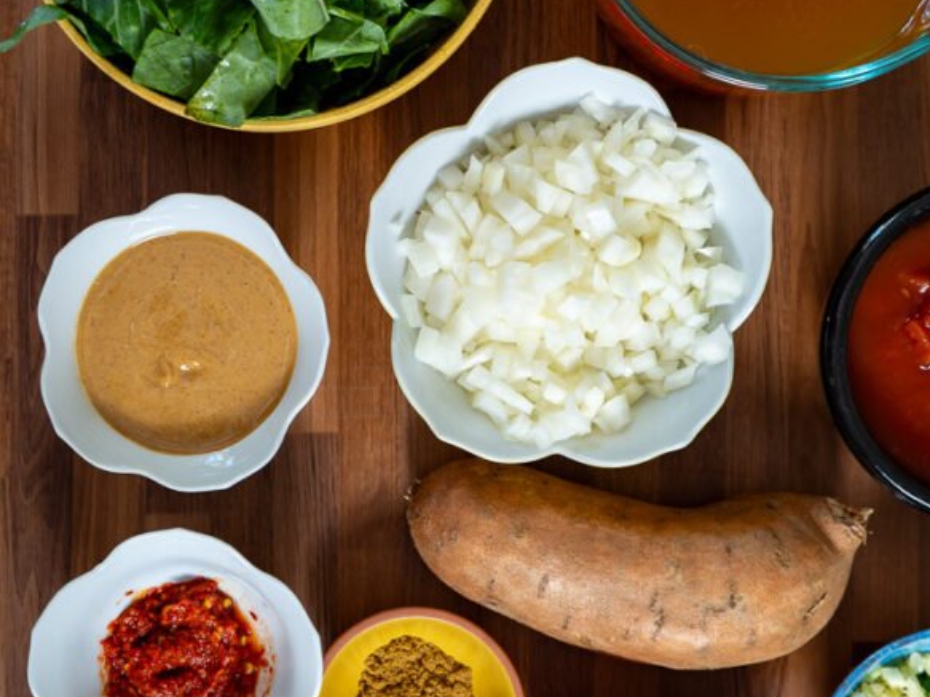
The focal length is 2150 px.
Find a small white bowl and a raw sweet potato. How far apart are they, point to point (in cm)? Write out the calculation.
Small white bowl: pixel (452, 147), depth ≈ 78.3 cm
Raw sweet potato: pixel (637, 565), depth ≈ 80.4 cm
Offset in the image plane ≈ 16.9 cm
Depth offset = 80.4 - 78.3 = 2.1 cm
Distance = √(offset in the image plane² + depth offset²) = √(16.9² + 2.1²) = 17.0 cm
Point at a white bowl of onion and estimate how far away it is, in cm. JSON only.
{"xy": [567, 270], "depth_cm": 76.6}
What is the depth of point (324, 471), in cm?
83.3
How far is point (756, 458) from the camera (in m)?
0.836
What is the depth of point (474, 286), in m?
0.770
